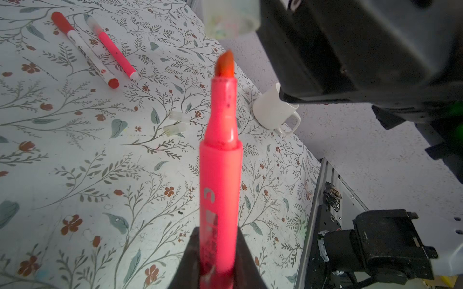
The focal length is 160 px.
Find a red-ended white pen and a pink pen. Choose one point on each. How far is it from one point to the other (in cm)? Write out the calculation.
Red-ended white pen: at (58, 18), depth ≈ 25.7 cm
Pink pen: at (221, 146), depth ≈ 5.3 cm
Gap across the image ≈ 31.5 cm
Depth gap = 25.7 - 5.3 = 20.4 cm
Distance = √(gap across the image² + depth gap²) = √(31.5² + 20.4²) = 37.5 cm
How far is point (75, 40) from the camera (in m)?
0.256
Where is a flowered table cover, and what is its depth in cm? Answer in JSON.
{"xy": [98, 180], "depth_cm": 19.5}
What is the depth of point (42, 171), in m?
0.172
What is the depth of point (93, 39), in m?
0.291
